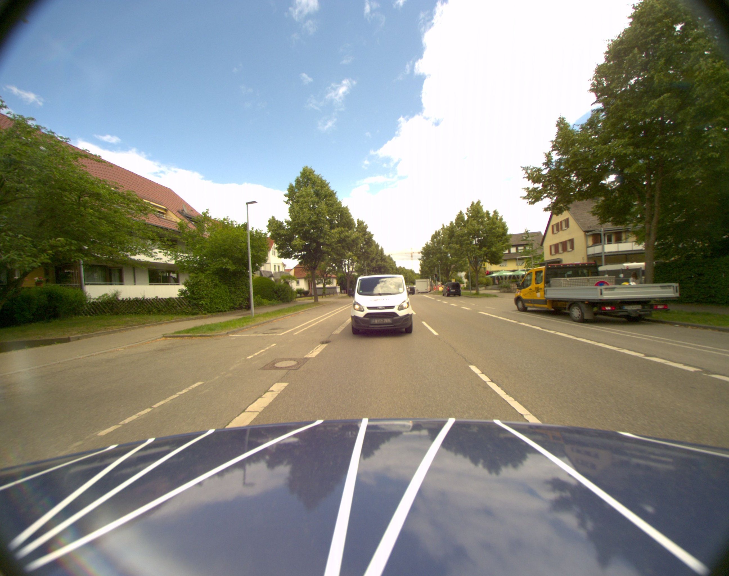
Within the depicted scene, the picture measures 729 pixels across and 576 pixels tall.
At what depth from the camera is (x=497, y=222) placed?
85.8 feet

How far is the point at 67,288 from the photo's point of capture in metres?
14.5

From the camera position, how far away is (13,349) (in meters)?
7.66

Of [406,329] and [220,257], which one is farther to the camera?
[220,257]

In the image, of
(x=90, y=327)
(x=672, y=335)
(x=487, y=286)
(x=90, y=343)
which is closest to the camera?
(x=672, y=335)

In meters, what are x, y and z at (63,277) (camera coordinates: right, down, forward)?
(-17.05, -0.76, 14.43)

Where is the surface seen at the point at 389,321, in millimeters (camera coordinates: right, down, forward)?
(740, 954, 8116)

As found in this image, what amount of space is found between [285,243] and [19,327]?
14591 millimetres

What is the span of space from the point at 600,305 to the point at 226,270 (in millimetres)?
17547

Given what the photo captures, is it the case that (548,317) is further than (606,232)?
No

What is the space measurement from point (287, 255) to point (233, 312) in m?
8.93

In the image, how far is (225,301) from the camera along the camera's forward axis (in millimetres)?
15518

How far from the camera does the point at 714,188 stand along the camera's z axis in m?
9.05

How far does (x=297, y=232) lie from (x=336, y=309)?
7.20 meters

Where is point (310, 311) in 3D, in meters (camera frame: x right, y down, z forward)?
(-4.06, 1.48, 18.72)

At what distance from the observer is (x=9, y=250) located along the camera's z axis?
6.50 meters

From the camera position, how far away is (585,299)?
855 centimetres

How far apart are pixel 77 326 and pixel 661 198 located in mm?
23895

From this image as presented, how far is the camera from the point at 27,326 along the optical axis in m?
11.5

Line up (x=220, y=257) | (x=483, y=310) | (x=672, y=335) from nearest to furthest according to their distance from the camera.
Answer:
(x=672, y=335)
(x=483, y=310)
(x=220, y=257)

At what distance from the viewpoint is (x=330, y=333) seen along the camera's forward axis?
372 inches

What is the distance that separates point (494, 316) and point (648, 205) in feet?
23.0
